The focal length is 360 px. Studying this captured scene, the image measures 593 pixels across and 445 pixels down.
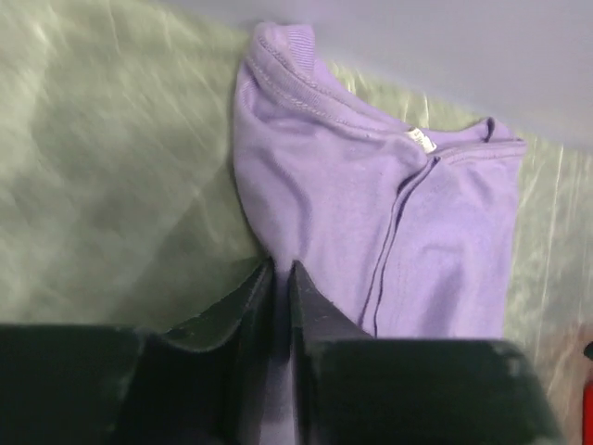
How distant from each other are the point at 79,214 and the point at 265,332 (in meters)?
0.072

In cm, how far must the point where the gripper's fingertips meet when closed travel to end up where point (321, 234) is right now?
2.7

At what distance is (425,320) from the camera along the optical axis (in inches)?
8.50

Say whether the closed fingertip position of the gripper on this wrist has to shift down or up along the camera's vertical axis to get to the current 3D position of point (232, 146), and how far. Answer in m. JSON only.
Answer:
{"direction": "up", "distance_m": 0.048}

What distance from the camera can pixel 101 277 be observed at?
115 millimetres

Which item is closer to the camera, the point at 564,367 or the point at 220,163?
the point at 220,163

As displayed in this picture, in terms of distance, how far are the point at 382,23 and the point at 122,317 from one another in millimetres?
151

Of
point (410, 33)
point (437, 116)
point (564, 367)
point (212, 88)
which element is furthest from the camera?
point (564, 367)

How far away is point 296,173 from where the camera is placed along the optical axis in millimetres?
152

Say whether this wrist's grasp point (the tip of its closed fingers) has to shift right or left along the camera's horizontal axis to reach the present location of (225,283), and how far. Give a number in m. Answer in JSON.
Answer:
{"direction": "left", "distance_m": 0.021}

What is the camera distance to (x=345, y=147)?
0.173 m

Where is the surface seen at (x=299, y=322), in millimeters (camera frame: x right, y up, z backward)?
(1, -23, -84)

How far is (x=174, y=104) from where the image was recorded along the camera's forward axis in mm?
128

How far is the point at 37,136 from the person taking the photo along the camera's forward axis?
4.10 inches

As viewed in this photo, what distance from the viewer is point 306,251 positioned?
15.6cm

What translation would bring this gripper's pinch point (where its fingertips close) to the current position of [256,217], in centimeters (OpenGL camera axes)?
(-1.0, 2.1, 0.4)

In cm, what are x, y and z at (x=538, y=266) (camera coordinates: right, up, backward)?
(22.8, -3.9, -33.6)

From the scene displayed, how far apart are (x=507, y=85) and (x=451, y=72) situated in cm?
4.6

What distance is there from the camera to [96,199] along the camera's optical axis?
0.114 m

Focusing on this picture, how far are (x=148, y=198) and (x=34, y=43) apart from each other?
54mm

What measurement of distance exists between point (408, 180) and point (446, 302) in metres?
0.081

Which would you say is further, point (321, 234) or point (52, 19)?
point (321, 234)

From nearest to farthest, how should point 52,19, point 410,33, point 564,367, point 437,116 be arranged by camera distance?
point 52,19 < point 410,33 < point 437,116 < point 564,367

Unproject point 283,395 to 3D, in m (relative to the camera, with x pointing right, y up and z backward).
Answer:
(-0.005, -0.072, -0.152)

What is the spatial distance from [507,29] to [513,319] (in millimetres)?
243

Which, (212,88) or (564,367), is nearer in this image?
(212,88)

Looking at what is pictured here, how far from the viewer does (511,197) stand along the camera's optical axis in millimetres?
270
